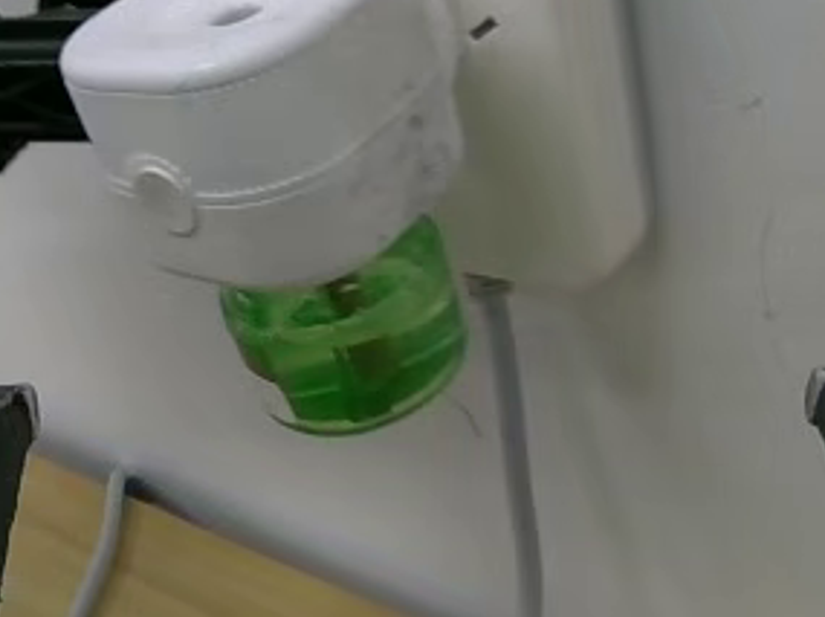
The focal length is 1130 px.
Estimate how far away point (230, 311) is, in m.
0.206
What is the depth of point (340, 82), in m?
0.174
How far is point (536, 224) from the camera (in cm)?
24.3
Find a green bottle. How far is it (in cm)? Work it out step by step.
Pixel: (360, 349)
Edge pixels: (255, 376), (462, 303)
Apparent span = sqrt((462 - 255)**2 + (376 - 303)**2) = 219 px
Real span ~ 4.3 cm
Depth = focal length * real span / apparent span = 1130 * 4.3 / 219 = 22.2 cm
